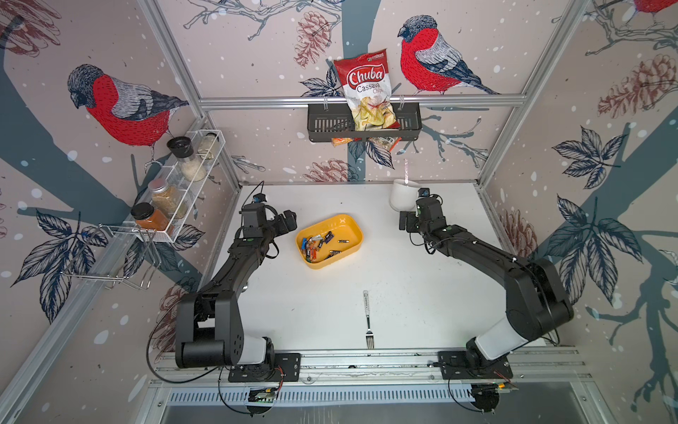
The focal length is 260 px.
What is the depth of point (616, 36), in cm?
64.3
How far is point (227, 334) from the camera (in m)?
0.431
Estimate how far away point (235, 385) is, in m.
0.725
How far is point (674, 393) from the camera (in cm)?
54.7
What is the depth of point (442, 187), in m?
1.256
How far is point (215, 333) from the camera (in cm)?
43.0
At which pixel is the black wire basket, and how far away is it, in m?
(332, 124), 1.084 m
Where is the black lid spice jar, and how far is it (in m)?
(193, 169), 0.782 m
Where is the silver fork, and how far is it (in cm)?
(369, 337), 80.1 cm
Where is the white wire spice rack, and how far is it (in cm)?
(168, 198), 65.6 cm
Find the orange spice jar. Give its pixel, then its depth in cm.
(145, 216), 59.8 cm
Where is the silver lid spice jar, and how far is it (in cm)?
(165, 197), 65.1 cm
